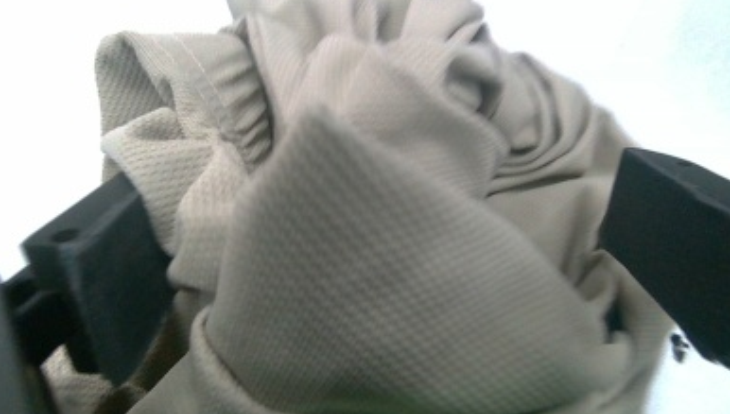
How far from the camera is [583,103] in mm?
113

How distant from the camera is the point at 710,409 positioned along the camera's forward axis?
0.13 m

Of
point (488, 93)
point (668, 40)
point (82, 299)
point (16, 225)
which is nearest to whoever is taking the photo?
point (82, 299)

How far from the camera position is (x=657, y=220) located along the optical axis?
77 millimetres

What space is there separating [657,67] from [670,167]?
150 mm

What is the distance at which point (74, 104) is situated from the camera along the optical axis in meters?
0.14

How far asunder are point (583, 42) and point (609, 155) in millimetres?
95

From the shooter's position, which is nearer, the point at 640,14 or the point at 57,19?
the point at 57,19

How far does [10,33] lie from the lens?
5.77 inches

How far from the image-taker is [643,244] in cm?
8.0

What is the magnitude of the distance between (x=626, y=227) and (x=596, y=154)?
0.128 feet

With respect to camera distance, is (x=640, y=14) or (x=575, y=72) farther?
(x=640, y=14)

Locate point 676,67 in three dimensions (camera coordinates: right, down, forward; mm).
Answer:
(151, -68, 191)

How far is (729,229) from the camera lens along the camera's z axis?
0.207ft

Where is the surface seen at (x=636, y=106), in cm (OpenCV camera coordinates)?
(12.2, -4.5, 17.8)

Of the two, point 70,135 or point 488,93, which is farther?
point 70,135

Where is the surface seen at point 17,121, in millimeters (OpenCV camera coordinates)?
(-112, -28, 136)

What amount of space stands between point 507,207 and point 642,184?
32 millimetres

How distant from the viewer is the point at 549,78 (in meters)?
0.11

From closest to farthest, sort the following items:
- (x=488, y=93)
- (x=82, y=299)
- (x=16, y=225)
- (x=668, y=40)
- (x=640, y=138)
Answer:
1. (x=82, y=299)
2. (x=488, y=93)
3. (x=16, y=225)
4. (x=640, y=138)
5. (x=668, y=40)

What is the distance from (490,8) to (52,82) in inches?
6.92

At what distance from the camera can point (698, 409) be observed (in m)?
0.13
